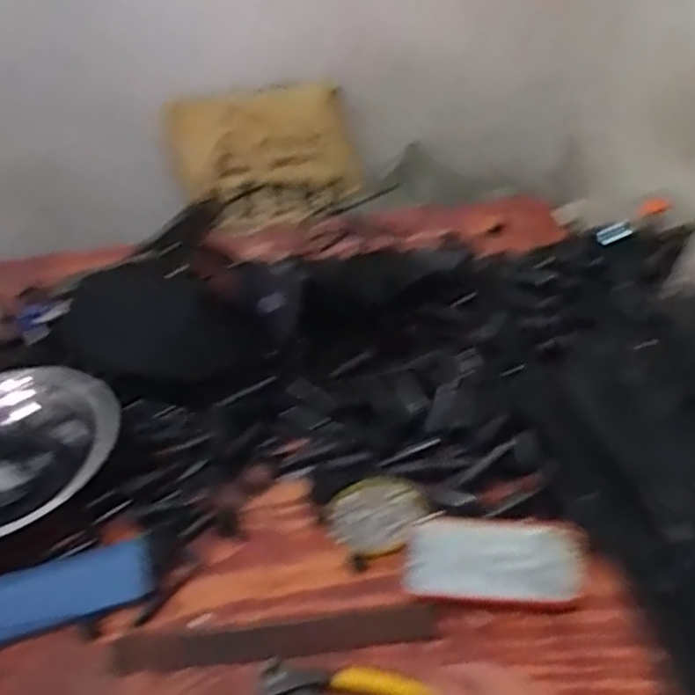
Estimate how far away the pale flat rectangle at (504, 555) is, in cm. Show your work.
Edge pixels: (406, 556), (585, 565)
Real size ≈ 15.5 cm
Size in the image = √((585 - 406)² + (565 - 556)²) = 179 px
Focal length ≈ 700 px
Distance = focal length × real size / size in the image = 700 × 15.5 / 179 = 60.6 cm
